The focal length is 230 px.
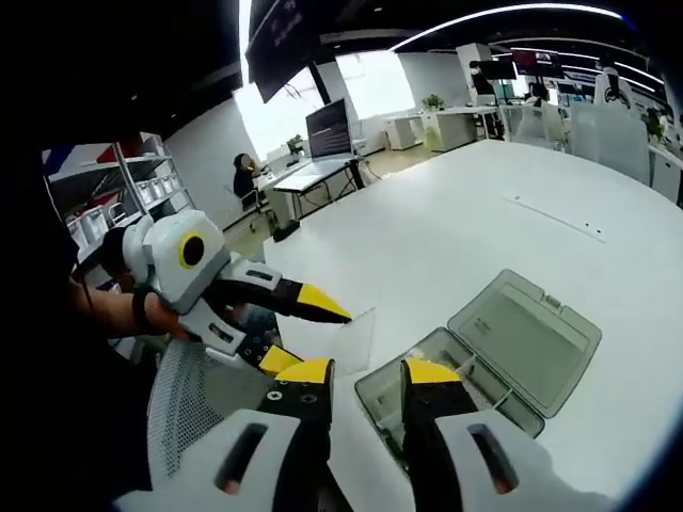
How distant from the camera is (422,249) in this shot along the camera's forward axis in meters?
0.423

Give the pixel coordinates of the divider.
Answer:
(354,338)

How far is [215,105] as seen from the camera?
306.0 centimetres

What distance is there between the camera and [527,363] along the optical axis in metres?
0.160

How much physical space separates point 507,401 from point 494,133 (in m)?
5.036

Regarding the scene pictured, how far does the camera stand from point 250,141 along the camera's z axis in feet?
12.101

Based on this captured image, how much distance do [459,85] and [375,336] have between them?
266.80 inches

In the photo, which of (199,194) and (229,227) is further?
(229,227)

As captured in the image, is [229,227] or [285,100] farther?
[229,227]

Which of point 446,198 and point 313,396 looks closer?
point 313,396

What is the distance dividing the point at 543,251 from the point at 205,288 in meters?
0.479

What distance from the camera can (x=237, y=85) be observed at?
3.034 m

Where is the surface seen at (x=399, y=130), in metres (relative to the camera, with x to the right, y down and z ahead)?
(0.902, -2.823, 4.277)

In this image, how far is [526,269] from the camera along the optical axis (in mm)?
289

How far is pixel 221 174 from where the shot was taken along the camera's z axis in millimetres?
3768

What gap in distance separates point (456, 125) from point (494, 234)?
456.1cm

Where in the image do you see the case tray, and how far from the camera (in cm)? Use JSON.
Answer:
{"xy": [486, 404], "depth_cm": 17.3}

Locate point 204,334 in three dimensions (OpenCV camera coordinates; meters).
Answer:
(-0.117, 0.057, 0.136)

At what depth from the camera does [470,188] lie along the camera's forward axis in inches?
22.09
